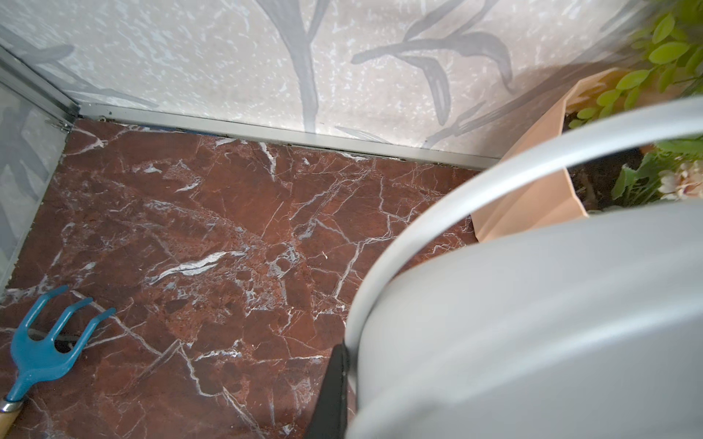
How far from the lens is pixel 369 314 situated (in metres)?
0.077

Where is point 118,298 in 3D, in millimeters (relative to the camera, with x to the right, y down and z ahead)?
(-301, 97, 319)

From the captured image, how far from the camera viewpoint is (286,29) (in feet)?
0.876

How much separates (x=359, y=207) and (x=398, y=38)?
20.5cm

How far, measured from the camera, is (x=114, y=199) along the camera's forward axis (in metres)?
0.350

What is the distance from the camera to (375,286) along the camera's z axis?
72 mm

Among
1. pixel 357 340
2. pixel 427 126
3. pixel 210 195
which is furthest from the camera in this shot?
pixel 427 126

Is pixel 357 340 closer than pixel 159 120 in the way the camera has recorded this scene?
Yes

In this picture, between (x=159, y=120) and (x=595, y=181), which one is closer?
(x=595, y=181)

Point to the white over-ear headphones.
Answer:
(532, 323)

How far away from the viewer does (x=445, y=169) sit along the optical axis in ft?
1.351

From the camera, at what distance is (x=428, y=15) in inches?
9.58

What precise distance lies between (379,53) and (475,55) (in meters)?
0.107

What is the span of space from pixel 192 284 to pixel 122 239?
115mm

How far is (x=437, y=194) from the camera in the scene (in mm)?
399

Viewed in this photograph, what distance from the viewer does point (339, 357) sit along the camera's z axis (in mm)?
84

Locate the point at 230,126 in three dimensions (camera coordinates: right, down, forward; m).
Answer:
(-0.195, -0.140, 0.400)

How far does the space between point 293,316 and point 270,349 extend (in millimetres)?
47
